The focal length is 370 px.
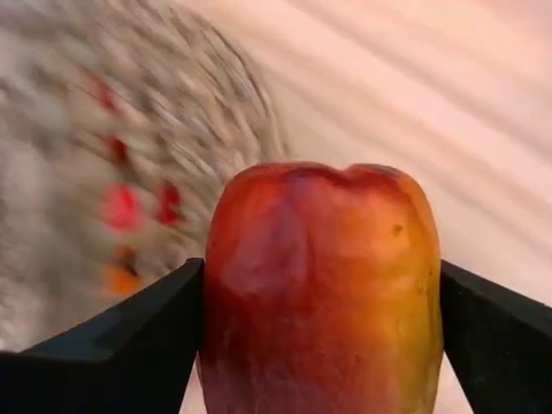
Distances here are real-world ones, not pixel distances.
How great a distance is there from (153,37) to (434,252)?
0.32 metres

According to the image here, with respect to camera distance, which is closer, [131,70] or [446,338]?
[446,338]

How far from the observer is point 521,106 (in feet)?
0.77

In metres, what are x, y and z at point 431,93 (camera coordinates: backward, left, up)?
(-0.254, -0.108, 0.078)

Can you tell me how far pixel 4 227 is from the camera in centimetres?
37.1

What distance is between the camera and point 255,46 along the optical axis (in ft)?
0.98

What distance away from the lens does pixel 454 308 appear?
8.9cm

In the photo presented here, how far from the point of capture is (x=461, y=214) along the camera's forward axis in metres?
0.24

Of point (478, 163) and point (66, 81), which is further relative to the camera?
point (66, 81)

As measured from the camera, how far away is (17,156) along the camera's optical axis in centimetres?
36.9

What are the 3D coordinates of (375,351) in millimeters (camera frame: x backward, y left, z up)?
(-81, -22, -32)

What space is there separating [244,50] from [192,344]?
0.878ft

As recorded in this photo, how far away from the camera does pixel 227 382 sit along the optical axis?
0.09 metres

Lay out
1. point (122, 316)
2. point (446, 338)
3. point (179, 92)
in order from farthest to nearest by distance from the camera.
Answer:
point (179, 92) → point (446, 338) → point (122, 316)

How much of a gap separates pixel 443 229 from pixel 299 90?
0.15 metres

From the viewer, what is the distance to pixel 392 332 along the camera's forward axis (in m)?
0.08

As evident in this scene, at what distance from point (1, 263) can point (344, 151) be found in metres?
0.35

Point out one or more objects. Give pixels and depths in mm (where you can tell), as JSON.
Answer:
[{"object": "tan open-weave wicker basket", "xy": [60, 173]}, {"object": "glossy red-and-yellow toy fruit", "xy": [320, 289], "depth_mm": 82}]
